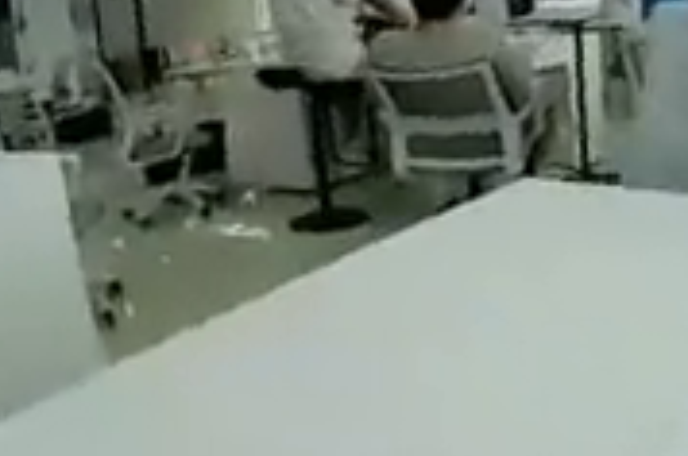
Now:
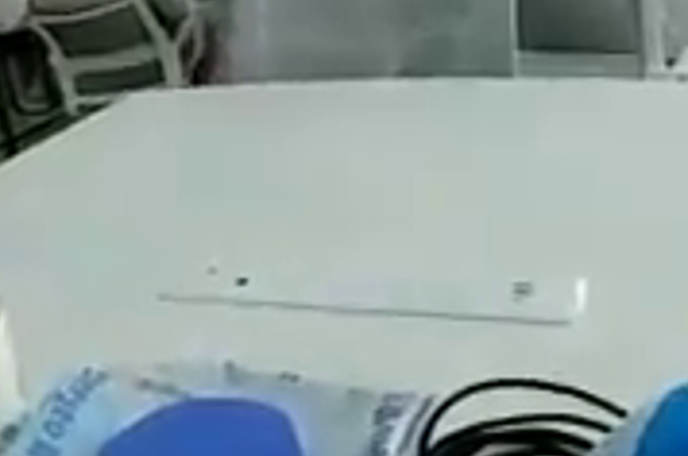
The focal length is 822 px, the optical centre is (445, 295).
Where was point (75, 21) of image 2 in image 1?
[415, 81]
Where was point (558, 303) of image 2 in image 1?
out of view
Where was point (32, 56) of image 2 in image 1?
[358, 107]
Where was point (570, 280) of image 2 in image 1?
out of view
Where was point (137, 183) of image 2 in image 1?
[573, 301]
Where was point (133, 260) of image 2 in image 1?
[605, 415]
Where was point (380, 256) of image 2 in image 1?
out of view
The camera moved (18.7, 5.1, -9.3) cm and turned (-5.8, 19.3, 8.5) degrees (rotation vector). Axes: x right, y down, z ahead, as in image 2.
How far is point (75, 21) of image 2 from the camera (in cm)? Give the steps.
In image 1: (415, 81)
Lens distortion: too large to triangulate
Estimated depth ≈ 270.9 cm
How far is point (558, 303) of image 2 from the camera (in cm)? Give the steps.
In image 1: out of view, so can't triangulate
Estimated depth ≈ 53.5 cm
